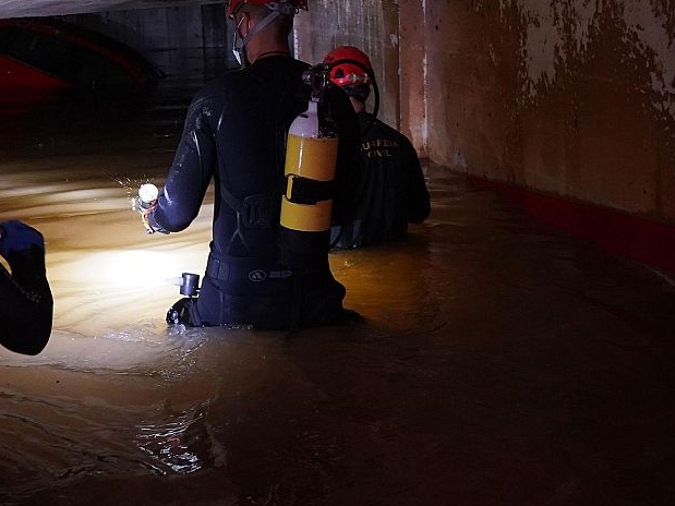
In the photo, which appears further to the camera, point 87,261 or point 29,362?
point 87,261

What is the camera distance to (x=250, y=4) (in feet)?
15.1

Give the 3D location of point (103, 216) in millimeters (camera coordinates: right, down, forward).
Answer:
(-1834, -284, 7820)

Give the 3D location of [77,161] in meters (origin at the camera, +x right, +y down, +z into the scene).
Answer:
(-2.80, -0.98, 10.75)

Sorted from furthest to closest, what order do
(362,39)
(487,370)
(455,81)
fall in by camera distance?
(362,39) → (455,81) → (487,370)

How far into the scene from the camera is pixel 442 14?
8603mm

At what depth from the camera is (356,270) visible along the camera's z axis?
6.14 m

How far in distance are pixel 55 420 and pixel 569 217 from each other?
3.83 meters

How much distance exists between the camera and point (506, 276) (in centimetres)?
582

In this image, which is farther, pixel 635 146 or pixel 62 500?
pixel 635 146

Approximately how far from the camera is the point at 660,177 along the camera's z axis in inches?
222

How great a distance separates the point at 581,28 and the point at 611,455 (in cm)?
338

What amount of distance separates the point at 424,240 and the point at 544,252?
0.81 meters

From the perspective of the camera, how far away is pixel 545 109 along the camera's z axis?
22.6 feet

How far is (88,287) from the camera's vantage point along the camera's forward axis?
5773 mm

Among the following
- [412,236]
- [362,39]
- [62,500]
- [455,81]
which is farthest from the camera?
[362,39]

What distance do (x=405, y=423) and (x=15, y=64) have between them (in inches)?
676

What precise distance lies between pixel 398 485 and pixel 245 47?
7.48 ft

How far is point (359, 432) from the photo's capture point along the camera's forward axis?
3794mm

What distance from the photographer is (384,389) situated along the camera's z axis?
4.20 meters

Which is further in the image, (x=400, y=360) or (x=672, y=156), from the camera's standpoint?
(x=672, y=156)

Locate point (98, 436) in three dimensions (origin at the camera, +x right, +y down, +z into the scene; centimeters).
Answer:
(-89, 69, 377)

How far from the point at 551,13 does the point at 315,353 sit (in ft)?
10.4
